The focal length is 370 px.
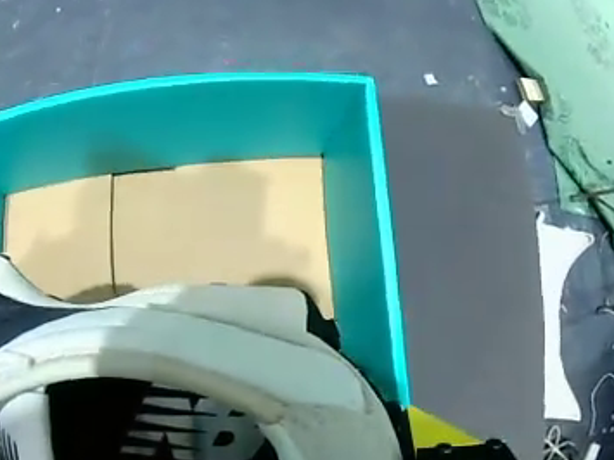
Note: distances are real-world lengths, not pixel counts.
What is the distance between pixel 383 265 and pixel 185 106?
17.4 centimetres

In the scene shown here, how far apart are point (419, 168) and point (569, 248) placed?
27.39 inches

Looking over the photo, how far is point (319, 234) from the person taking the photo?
350 millimetres

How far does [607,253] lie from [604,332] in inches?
16.33

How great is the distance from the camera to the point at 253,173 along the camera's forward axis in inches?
13.68

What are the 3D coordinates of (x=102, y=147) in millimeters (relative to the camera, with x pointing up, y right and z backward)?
(73, -175, -271)

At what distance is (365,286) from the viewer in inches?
9.82

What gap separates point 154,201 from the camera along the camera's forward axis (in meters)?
0.33

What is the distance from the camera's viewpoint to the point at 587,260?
4.420 ft

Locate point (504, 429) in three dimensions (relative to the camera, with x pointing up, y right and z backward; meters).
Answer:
(-0.244, 0.235, -0.353)

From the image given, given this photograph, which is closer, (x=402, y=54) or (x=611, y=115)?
(x=402, y=54)

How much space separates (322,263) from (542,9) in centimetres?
230.0

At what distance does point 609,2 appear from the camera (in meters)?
1.91

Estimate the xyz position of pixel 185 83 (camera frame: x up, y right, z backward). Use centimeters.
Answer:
(9.4, -8.1, -21.5)

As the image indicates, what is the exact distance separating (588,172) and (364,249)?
1.79 metres

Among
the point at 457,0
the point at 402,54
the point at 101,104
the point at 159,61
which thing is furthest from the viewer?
the point at 457,0

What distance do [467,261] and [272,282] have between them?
0.711 ft

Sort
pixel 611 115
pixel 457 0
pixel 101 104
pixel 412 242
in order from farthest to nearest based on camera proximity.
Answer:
1. pixel 611 115
2. pixel 457 0
3. pixel 412 242
4. pixel 101 104

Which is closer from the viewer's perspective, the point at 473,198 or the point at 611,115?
the point at 473,198

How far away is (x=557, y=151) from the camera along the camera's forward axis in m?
1.40

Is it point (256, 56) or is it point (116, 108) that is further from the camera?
point (256, 56)

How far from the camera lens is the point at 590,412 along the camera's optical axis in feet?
4.01

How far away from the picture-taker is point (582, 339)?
128.0cm
